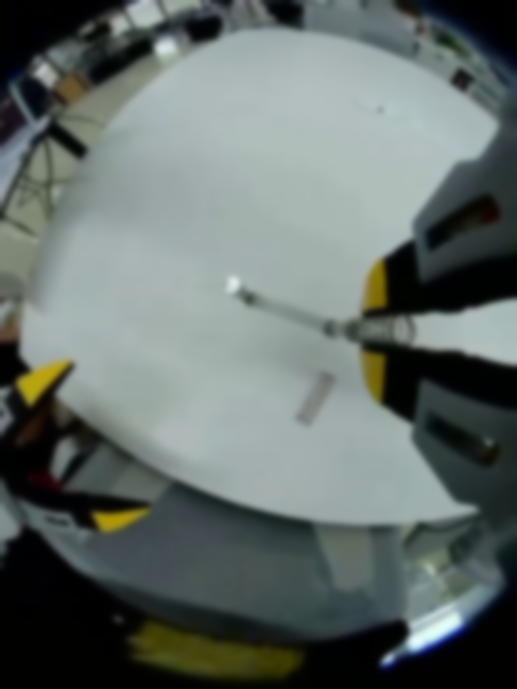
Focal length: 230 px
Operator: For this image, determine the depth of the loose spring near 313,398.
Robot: 0.203 m, roughly.
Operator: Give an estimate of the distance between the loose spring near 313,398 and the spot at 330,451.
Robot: Around 0.062 m, point to point.
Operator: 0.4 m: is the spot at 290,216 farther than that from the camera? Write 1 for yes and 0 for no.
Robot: 0
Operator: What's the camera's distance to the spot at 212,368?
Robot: It's roughly 0.210 m from the lens.
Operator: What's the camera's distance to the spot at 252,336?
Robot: Estimated at 0.206 m.
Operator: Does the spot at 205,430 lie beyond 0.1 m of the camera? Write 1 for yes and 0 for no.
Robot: 1
